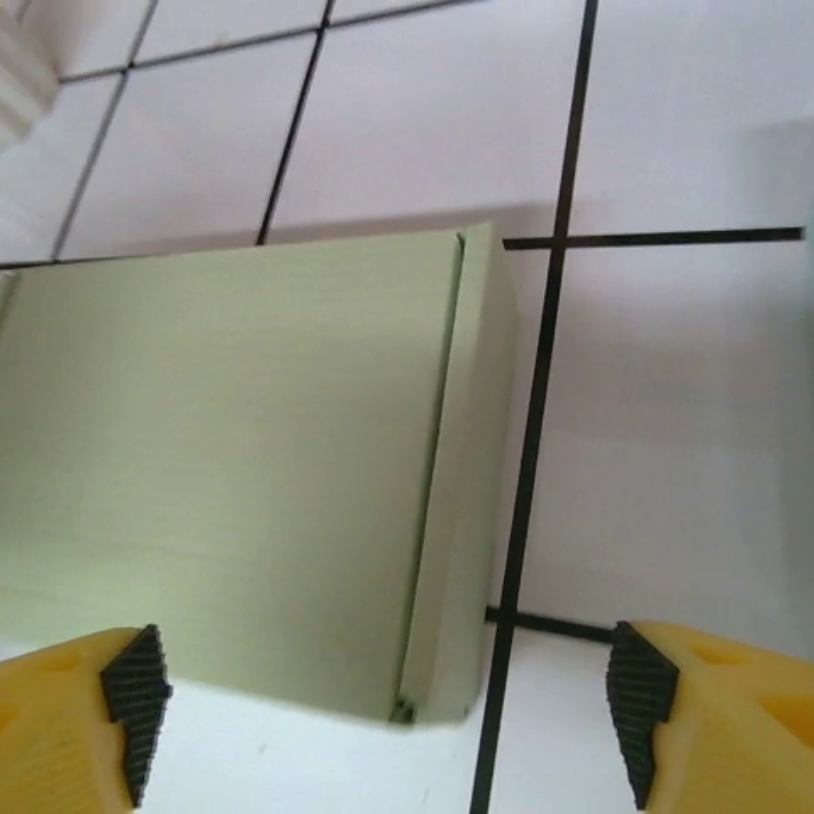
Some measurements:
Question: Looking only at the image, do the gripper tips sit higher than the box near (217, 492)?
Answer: no

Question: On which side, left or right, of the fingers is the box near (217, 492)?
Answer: left

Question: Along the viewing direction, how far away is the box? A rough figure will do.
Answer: 15 centimeters

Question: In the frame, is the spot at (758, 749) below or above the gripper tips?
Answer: below

